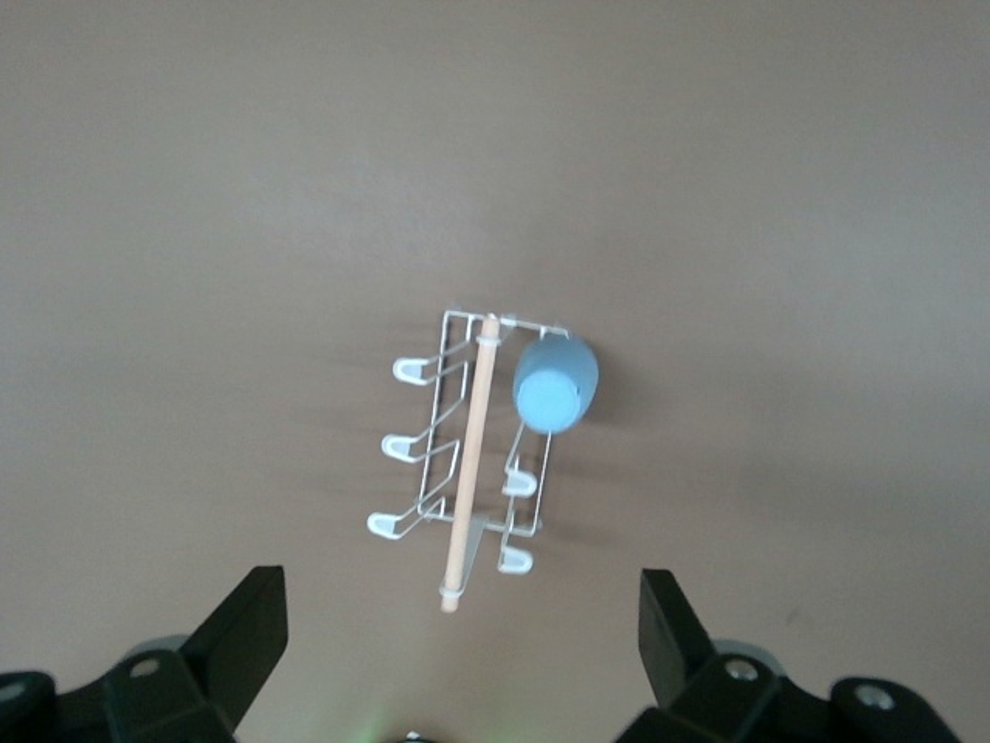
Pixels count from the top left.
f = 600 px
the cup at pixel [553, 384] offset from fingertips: Right: 5.2cm; up: 2.9cm; forward: 31.9cm
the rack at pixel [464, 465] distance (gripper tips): 32.2cm
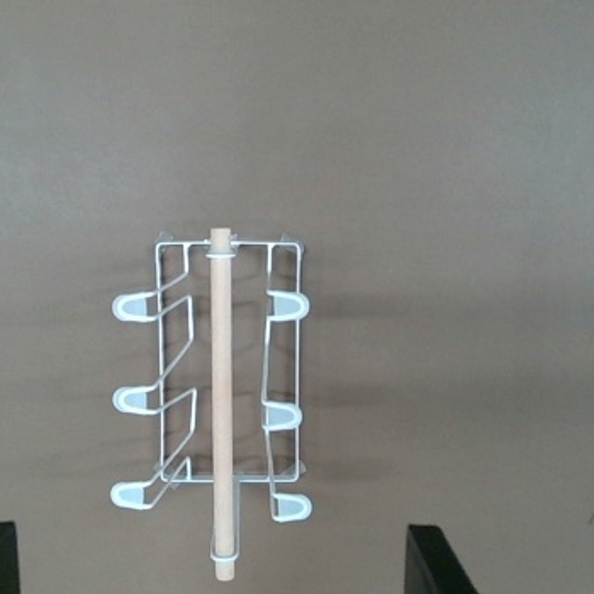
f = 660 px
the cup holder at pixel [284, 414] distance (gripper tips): 30.8cm
